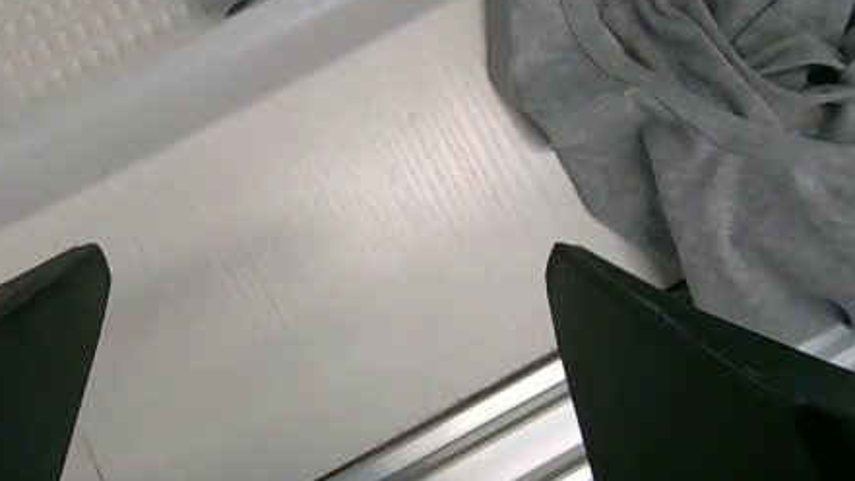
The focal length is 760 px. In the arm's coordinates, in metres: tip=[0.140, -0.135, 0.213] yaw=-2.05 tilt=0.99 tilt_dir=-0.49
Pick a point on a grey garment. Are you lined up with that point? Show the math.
Grey garment: at (753, 128)
Going straight down, the gripper lands at: (324, 255)
Error right in the picture ≈ 0.184 m
Error up in the picture ≈ 0.054 m
Picture right, in the arm's axes = (cos(yaw), sin(yaw)) = (cos(-2.05), sin(-2.05)) = (-0.461, -0.887)
Picture up, in the arm's axes = (-sin(yaw), cos(yaw)) = (0.887, -0.461)
Move = error right × picture right + error up × picture up = 0.184 × (-0.461, -0.887) + 0.054 × (0.887, -0.461) = (-0.037, -0.188) m
Target = tip + move = (0.140, -0.135) + (-0.037, -0.188) = (0.103, -0.323) m
Length of the move = √((-0.037)² + (-0.188)²) = 0.192 m
Lined up (within 0.02 m)? 0.192 ≥ 0.02, so no
